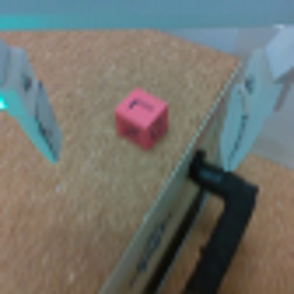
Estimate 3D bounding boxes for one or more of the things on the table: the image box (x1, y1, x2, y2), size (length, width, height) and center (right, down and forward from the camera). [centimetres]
1. pink cube: [116, 88, 168, 150], [3.8, 3.7, 3.7], [-0.4, -2.4, 33.6] cm

